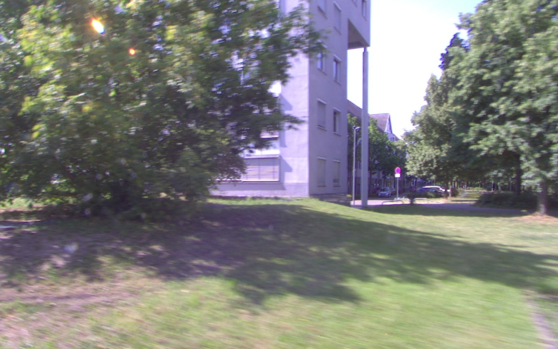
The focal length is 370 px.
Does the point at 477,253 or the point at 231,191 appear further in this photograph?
the point at 231,191

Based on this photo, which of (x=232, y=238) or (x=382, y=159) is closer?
(x=232, y=238)

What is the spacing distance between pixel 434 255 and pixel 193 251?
432 cm

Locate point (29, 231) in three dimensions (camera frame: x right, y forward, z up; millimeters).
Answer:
(-4199, 6015, -915)

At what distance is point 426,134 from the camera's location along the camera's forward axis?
34645 millimetres

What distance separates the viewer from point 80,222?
6909mm

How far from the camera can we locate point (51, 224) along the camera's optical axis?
261 inches

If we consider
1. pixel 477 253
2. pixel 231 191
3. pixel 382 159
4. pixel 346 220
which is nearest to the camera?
pixel 477 253

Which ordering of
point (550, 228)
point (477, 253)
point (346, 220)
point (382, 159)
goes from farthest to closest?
point (382, 159) > point (550, 228) > point (346, 220) > point (477, 253)

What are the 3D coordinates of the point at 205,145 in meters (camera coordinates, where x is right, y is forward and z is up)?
(-1.44, 7.27, 0.54)

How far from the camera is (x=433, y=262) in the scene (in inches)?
246

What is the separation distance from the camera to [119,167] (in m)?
6.76

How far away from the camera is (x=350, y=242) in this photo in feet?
23.5

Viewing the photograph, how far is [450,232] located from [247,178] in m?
11.6

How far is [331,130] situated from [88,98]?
17.8 metres

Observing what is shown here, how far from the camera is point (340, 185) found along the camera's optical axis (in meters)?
24.2

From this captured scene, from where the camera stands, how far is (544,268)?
6498mm

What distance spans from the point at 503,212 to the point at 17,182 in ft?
74.4

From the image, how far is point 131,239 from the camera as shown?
20.2 ft

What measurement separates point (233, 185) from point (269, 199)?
4891 millimetres

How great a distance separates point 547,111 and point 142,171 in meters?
15.3

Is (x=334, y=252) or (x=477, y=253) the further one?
(x=477, y=253)

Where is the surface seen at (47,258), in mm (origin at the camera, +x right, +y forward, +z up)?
(-3312, 5117, -1154)
